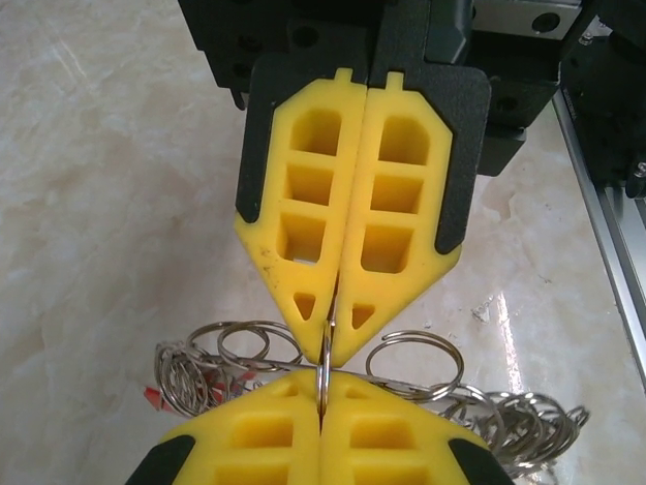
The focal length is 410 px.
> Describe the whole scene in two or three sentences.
A yellow two-fingered gripper on a black mount reaches down from the top, and a similar yellow gripper points up from the bottom edge, with a metal ring between their tips. Many silvery wire rings are gathered to the left and right, with a bit of red showing on the left. The background is a pale, marbled surface with a metal rail along the right side.
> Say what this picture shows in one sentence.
Two yellow and black grippers meet at a metal ring, with bunches of similar rings around them above a pale marbled surface.
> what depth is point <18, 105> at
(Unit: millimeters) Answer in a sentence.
The z-distance from the camera to point <18, 105> is 448 mm.
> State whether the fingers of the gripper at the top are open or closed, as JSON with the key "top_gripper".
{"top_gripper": "closed"}
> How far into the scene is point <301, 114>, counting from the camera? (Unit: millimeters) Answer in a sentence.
The camera's distance to point <301, 114> comes out to 89 mm.
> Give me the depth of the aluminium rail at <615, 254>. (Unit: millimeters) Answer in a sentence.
The depth at the aluminium rail at <615, 254> is 326 mm.
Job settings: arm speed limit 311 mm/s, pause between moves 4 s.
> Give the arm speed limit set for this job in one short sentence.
The arm speed limit is 311 mm/s.
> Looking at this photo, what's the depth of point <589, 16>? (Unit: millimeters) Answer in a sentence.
Looking through the camera, point <589, 16> is about 98 mm away.
